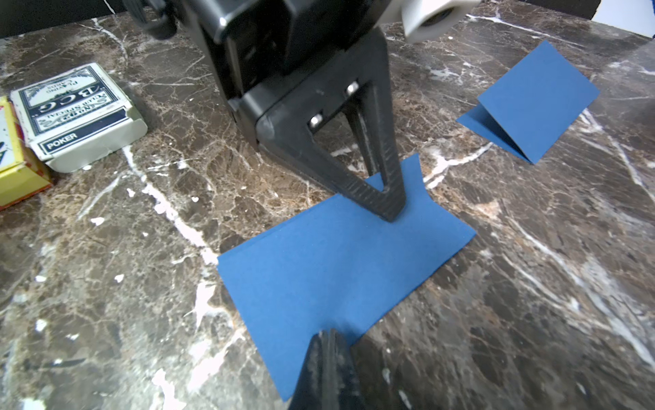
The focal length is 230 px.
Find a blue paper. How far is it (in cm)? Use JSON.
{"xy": [326, 271], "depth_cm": 11.3}
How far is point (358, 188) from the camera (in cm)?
11.0
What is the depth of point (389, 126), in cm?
10.7
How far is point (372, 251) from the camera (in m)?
0.118
